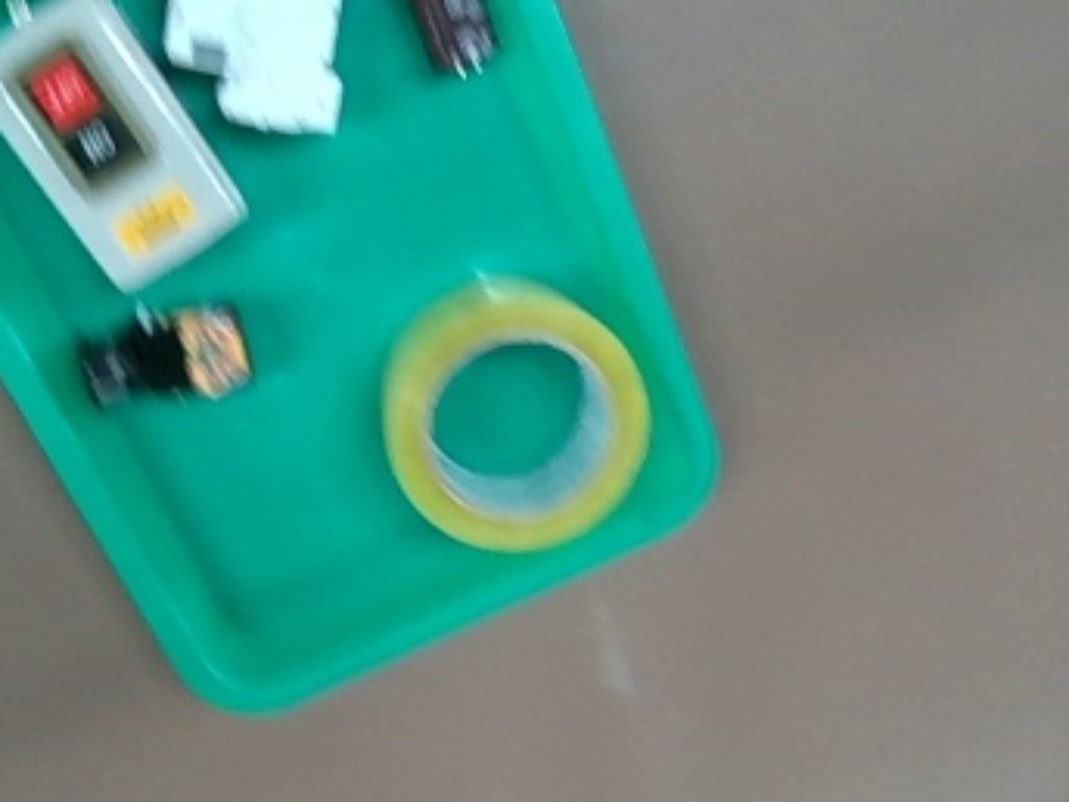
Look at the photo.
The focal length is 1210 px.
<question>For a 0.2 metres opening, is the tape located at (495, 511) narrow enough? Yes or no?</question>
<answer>yes</answer>
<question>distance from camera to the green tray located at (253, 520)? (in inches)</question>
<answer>21.5 inches</answer>
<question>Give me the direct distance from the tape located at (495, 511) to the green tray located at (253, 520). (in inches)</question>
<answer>4.4 inches</answer>
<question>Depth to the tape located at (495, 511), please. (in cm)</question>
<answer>52.5 centimetres</answer>
